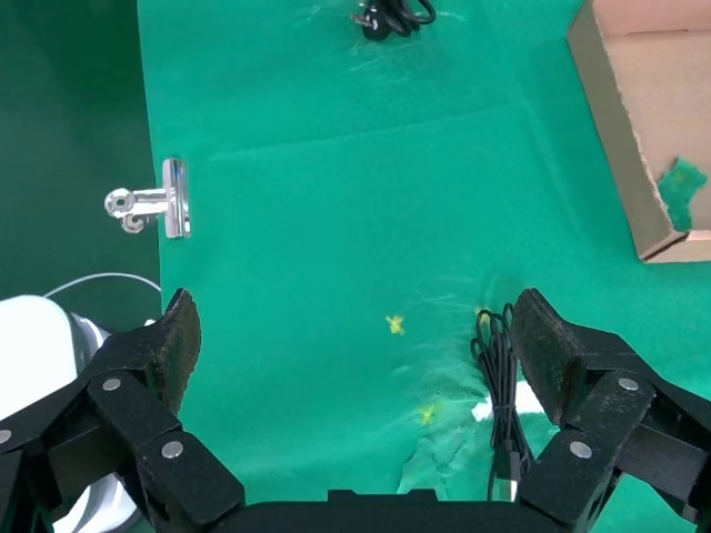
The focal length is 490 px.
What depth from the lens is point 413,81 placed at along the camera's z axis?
1.492 ft

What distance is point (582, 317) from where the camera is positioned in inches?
15.03

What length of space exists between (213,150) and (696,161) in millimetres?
421

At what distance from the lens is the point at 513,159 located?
0.430m

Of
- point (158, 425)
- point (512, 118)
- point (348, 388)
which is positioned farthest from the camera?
point (512, 118)

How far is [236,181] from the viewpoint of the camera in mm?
409

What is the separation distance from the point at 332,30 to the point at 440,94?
0.126 m

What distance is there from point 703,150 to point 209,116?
43.9 cm

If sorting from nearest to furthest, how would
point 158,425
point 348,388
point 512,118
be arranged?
point 158,425 → point 348,388 → point 512,118

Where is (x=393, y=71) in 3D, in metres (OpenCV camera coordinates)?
(0.035, -0.182, 0.458)

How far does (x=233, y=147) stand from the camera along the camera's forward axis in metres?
0.421

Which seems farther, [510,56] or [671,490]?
[510,56]

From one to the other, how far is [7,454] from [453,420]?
309 mm

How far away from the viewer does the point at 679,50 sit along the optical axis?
0.486 m

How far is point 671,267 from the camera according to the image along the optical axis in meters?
0.401

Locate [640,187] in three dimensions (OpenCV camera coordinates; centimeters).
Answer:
(22.1, -6.2, 39.2)

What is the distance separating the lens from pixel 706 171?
1.435ft

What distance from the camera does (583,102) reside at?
0.456 m

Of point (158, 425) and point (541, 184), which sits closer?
point (158, 425)

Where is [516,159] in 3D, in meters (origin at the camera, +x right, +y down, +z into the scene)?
(0.138, -0.093, 0.430)

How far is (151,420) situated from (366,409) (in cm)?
27.6

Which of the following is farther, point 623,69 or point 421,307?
point 623,69

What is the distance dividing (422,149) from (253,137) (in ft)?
0.489
